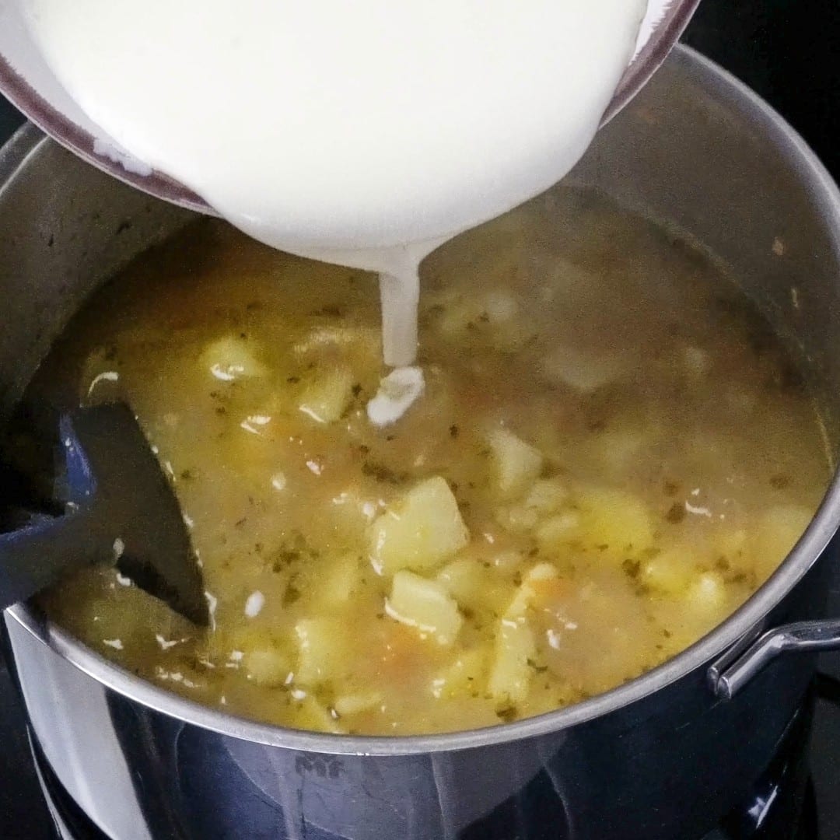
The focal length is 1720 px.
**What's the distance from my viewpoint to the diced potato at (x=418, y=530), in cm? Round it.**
44

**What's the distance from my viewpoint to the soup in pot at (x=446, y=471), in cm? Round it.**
46

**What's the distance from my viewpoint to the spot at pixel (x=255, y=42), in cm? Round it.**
36

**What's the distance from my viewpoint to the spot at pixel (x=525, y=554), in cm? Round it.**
44

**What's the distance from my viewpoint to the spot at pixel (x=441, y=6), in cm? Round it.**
36

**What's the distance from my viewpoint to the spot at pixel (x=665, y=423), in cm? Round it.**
47

